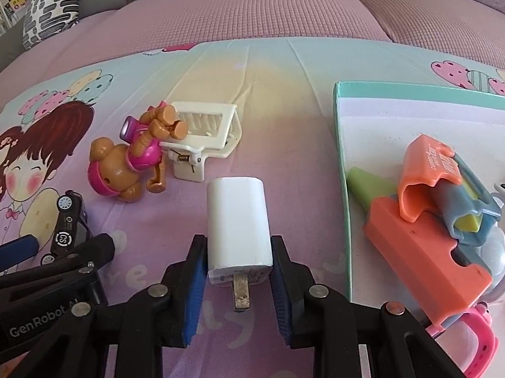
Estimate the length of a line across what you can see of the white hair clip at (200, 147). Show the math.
True size ≈ 5.4 cm
Endpoints: (198, 182), (203, 102)
Apparent size = √((203 − 198)² + (182 − 102)²) = 80 px
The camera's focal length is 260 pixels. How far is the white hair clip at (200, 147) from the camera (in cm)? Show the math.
Depth = focal length × true size / apparent size = 260 × 5.4 / 80 = 17.6 cm
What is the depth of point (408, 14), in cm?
30.9
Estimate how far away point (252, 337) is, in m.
0.109
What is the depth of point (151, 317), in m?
0.066
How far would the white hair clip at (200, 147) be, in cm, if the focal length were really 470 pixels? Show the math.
Depth = focal length × true size / apparent size = 470 × 5.4 / 80 = 31.7 cm
